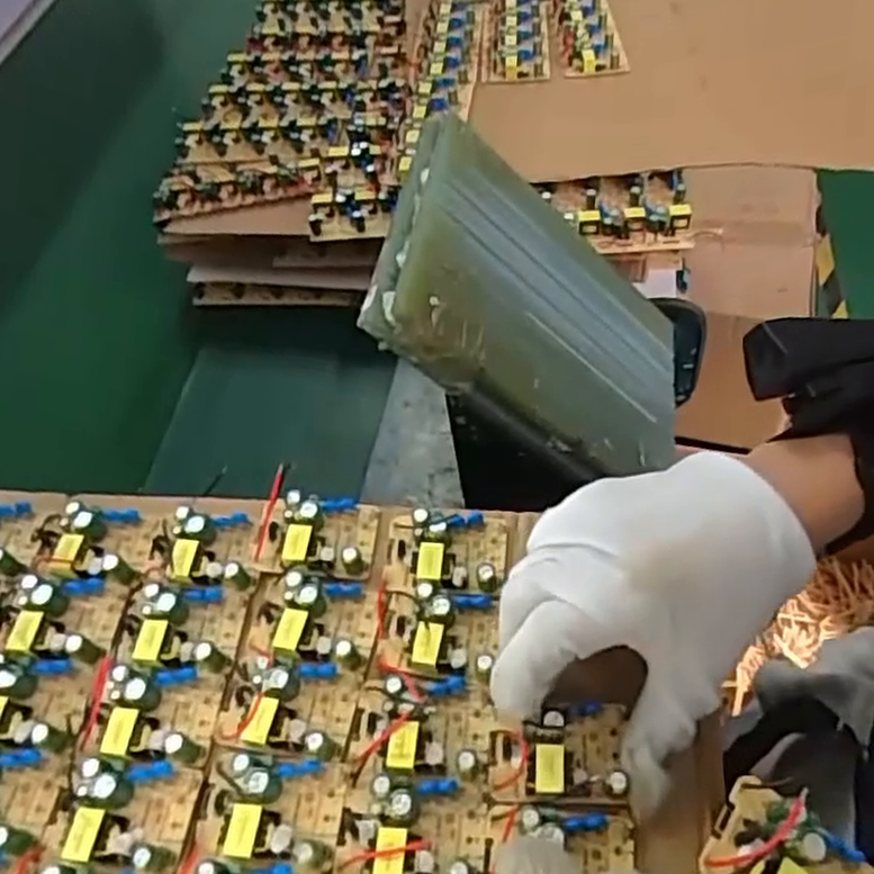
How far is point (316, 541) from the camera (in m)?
0.35
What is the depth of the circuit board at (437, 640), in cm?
33.1
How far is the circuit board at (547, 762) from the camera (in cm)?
30.5
